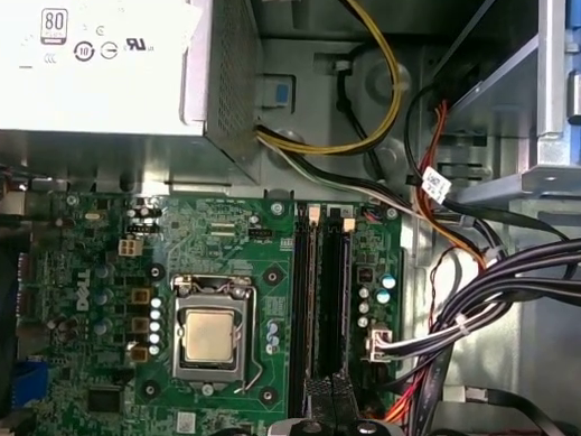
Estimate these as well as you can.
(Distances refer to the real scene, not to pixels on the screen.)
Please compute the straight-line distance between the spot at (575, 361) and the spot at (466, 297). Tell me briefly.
That's roughly 13.8 cm.
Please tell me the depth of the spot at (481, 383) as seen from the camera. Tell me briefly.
Depth: 29.0 cm.
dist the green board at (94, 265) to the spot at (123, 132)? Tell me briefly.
Somewhere around 16.1 cm.
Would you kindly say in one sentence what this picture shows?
It shows the inside of an open desktop computer, with a green circuit board, a power supply and many cables, as a dark gripper reaches in from below.
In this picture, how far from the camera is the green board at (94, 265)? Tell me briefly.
Maybe 28.0 cm.
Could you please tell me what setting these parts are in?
Inside an open metal computer case
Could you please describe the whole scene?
The photo looks into an open desktop computer case, with a green Dell motherboard holding a processor in its socket and memory slots beside it. A metal power supply with a white label is at the upper left, and bundles of black, white, yellow and orange cables run along the right side. Dark gripper fingers reach in from the bottom edge.
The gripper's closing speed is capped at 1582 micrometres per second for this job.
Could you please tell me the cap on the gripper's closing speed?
1582 micrometres per second
